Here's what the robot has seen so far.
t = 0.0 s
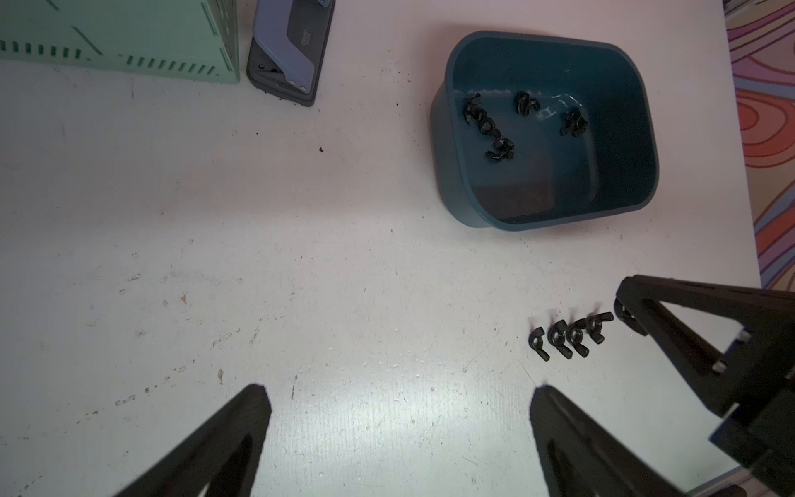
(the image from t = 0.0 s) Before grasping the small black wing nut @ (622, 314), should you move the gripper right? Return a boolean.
true
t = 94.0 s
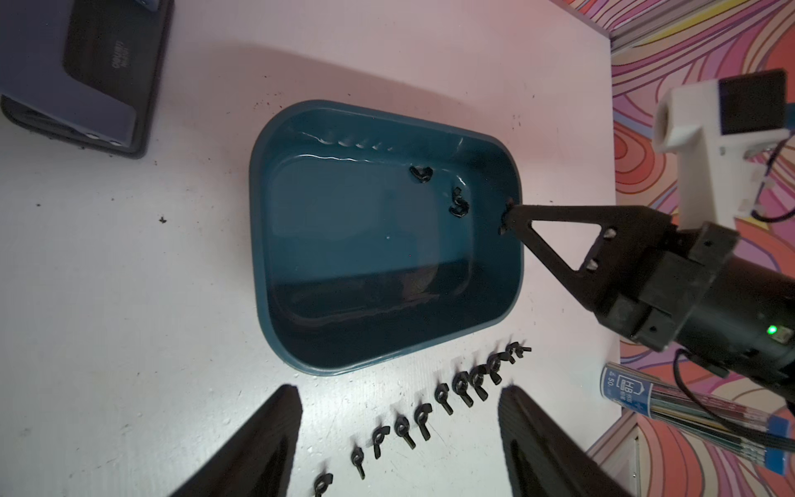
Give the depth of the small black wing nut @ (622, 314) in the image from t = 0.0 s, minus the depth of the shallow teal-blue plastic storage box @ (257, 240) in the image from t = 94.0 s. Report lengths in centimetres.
7.5cm
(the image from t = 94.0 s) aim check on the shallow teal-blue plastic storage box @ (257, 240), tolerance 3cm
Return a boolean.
false
